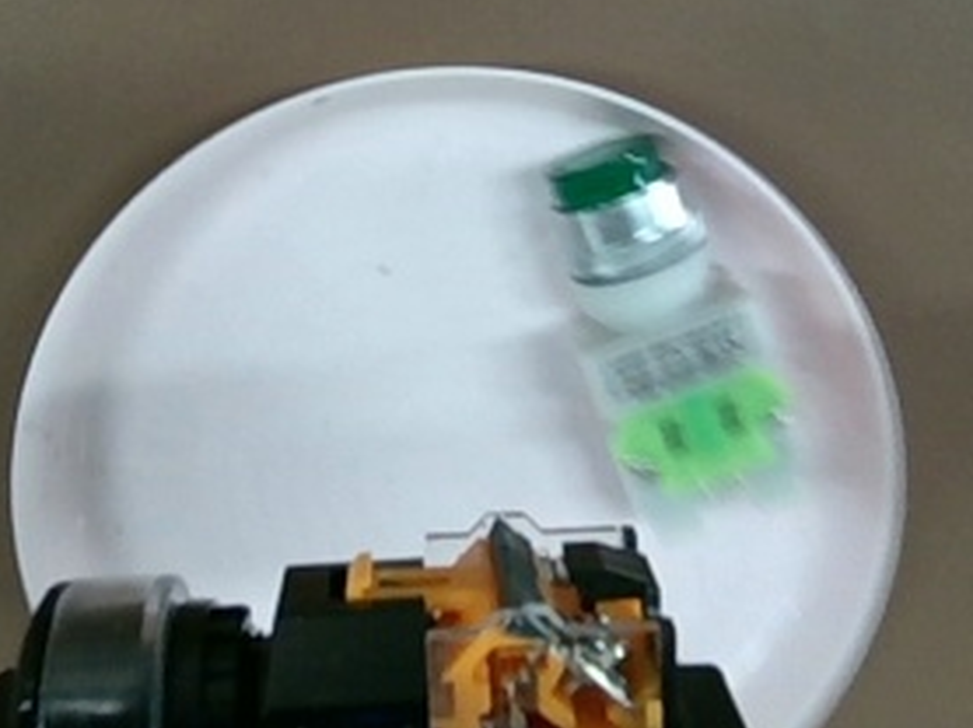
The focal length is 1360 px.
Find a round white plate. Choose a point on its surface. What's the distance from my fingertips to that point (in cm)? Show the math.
Where the fingertips would meet: at (364, 725), depth ≈ 16.4 cm
Round white plate: at (309, 362), depth ≈ 29.0 cm
Ahead = object depth − fingertip depth = 29.0 − 16.4 = 12.6 cm
Right of the fingertips ≈ -1.9 cm
Down from the fingertips ≈ -3.0 cm
Straight-line distance = √(ahead² + right² + down²) = √(12.6² + (-1.9)² + (-3.0)²) = 13.1 cm
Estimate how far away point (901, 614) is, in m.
0.309
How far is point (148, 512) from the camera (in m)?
0.294
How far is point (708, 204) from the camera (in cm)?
27.4
